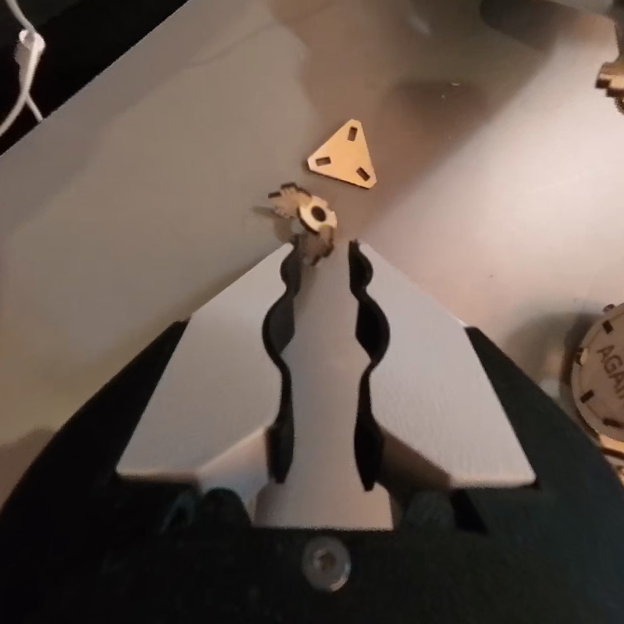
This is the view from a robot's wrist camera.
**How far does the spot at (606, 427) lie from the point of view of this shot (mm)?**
144

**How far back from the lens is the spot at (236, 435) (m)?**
0.07

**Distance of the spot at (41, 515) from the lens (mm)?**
63

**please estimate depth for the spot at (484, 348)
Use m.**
0.09

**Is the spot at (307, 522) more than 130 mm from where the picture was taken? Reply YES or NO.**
YES

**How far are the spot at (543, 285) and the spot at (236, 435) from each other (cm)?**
16

